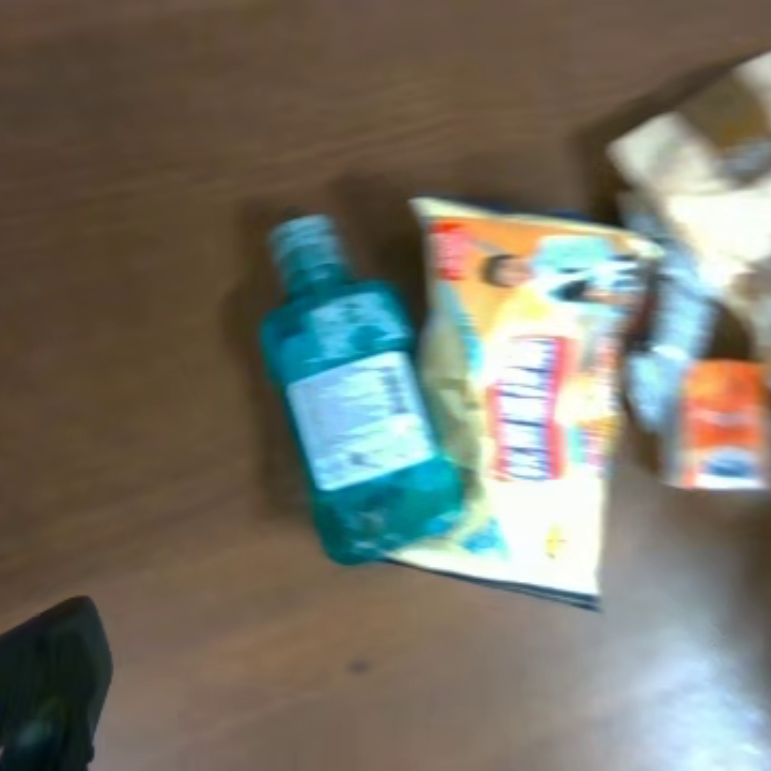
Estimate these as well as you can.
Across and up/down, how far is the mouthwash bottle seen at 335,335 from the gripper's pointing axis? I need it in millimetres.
Aligning the claw with the mouthwash bottle seen at 335,335 in gripper coordinates takes 59 mm left and 57 mm down.
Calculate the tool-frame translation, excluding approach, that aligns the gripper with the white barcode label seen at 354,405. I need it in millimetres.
Aligning the claw with the white barcode label seen at 354,405 in the end effector's frame takes 49 mm left and 88 mm down.
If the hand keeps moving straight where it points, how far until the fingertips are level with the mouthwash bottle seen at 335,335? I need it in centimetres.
Depth-wise, along the approach, the mouthwash bottle seen at 335,335 lies in front of the fingers by 25.1 cm.
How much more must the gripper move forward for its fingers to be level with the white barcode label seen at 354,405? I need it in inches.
Ignoring sideways offset, the white barcode label seen at 354,405 is ahead of the fingertips along the gripper's axis by 9.3 in.
